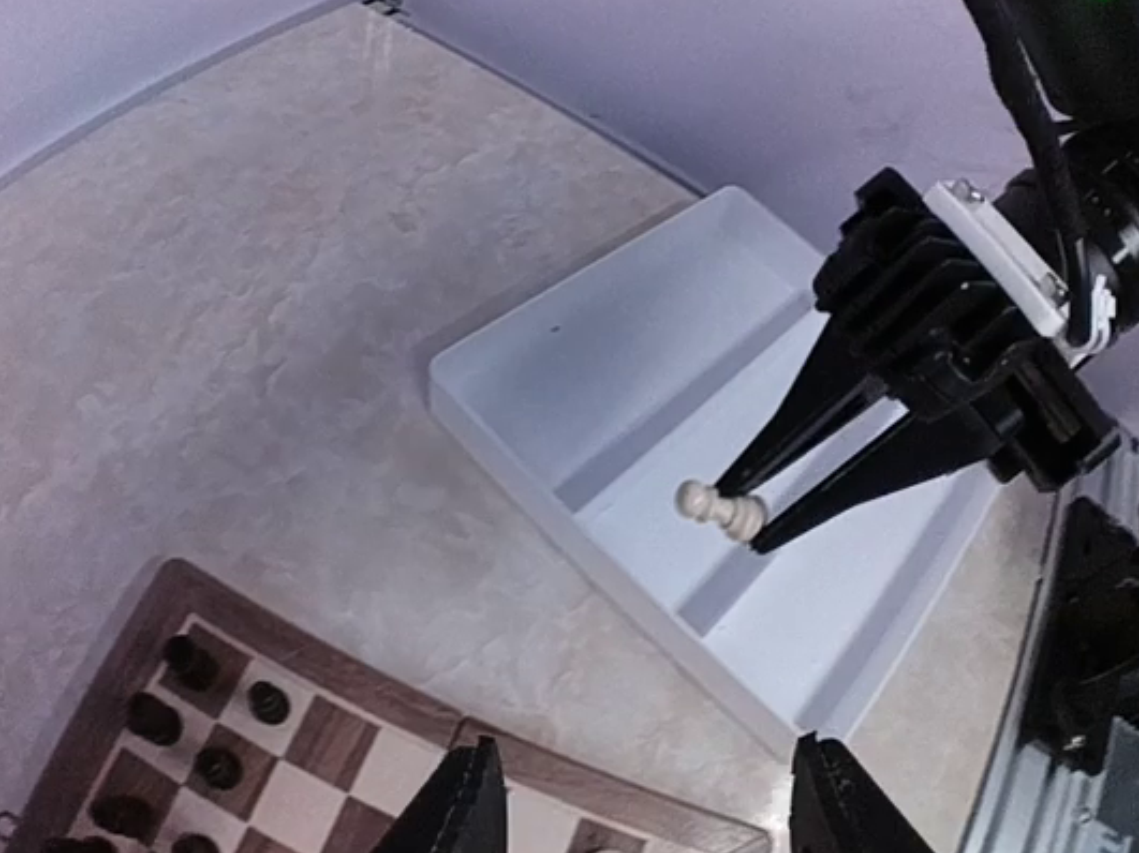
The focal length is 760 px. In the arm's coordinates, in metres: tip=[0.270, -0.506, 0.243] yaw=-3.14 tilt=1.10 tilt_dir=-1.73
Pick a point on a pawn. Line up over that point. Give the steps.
Pawn: pixel (151, 721)
Spot straight below the gripper: (485, 839)
Gap right in the image ≈ -0.133 m
Gap up in the image ≈ 0.023 m
Image right, in the arm's axes = (cos(yaw), sin(yaw)) = (cos(-3.14), sin(-3.14)) = (-1.000, -0.002)
Image up, in the arm's axes = (-sin(yaw), cos(yaw)) = (0.002, -1.000)
Move = gap right × image right + gap up × image up = -0.133 × (-1.000, -0.002) + 0.023 × (0.002, -1.000) = (0.133, -0.023) m
New position = tip + move = (0.270, -0.506) + (0.133, -0.023) = (0.403, -0.529) m
Length of the move = √(0.133² + (-0.023)²) = 0.135 m
Lined up before the move (within 0.02 m)? 0.135 ≥ 0.02, so no
